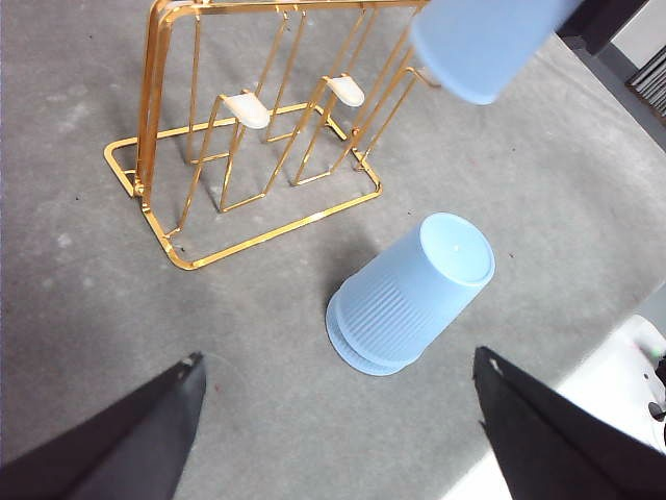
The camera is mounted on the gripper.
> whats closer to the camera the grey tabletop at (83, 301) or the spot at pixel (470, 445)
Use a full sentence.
Checking the grey tabletop at (83, 301) against the spot at pixel (470, 445), the one with less depth is the grey tabletop at (83, 301).
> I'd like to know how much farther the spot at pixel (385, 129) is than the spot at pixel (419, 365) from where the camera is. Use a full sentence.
Measured from the camera, the spot at pixel (385, 129) sits behind the spot at pixel (419, 365) by 150 mm.
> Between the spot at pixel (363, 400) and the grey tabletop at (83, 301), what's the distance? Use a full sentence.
Measured in 3D, the distance from the spot at pixel (363, 400) to the grey tabletop at (83, 301) is 213 mm.
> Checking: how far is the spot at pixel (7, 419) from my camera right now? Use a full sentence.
Relative to the camera, the spot at pixel (7, 419) sits at a depth of 270 mm.
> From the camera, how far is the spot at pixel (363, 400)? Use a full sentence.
In camera coordinates, the spot at pixel (363, 400) has a depth of 366 mm.
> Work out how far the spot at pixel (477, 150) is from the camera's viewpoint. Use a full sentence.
The photo places the spot at pixel (477, 150) at a depth of 609 mm.
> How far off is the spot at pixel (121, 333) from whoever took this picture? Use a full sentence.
Measured from the camera, the spot at pixel (121, 333) is 320 mm away.
